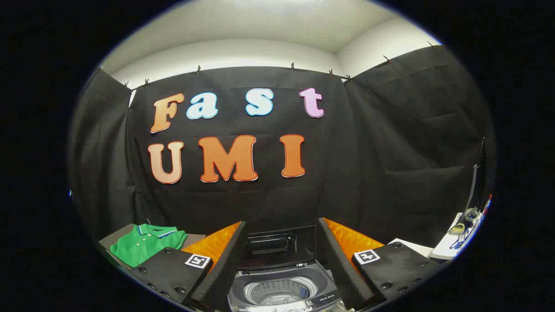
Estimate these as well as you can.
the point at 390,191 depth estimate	80 cm
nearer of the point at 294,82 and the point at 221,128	the point at 221,128
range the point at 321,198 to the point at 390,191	53 cm
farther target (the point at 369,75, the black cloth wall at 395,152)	the point at 369,75
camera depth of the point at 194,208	88 cm
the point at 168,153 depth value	87 cm
